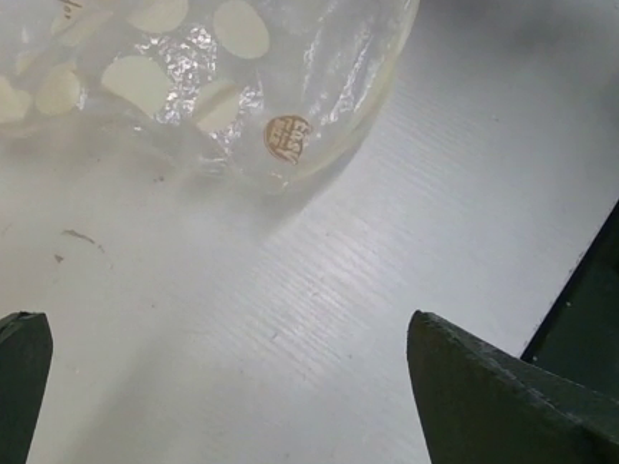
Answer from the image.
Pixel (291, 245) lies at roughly 341 millimetres from the camera.
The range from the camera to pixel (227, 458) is 311 millimetres.
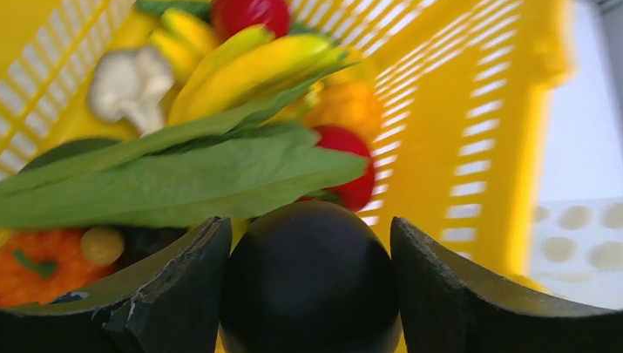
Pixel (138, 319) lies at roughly 71 millimetres from the camera.
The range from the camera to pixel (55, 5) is 261 millimetres.
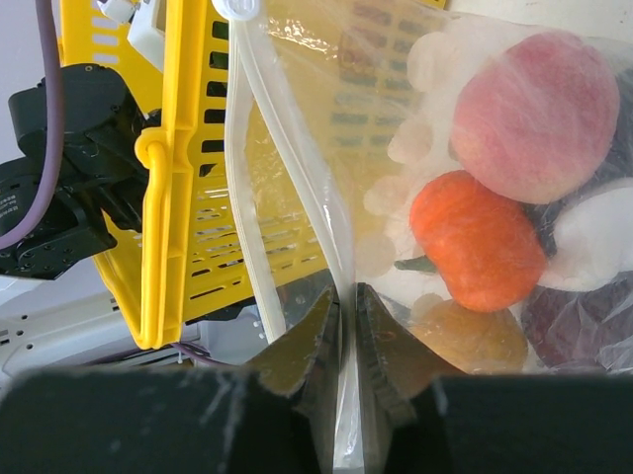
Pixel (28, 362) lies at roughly 466 millimetres from the camera.
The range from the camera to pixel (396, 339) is 92 millimetres.
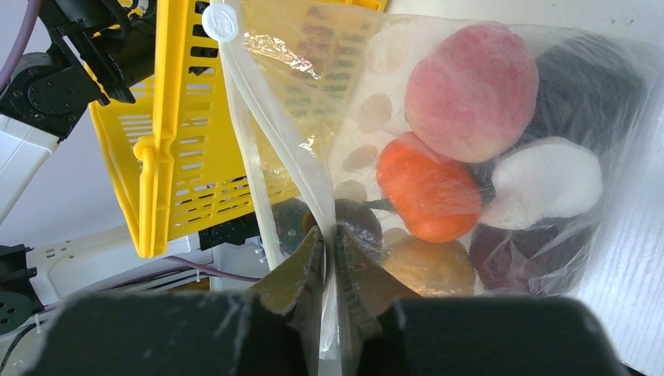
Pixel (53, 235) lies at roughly 752 millimetres from the camera.
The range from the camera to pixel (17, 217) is 701 millimetres.
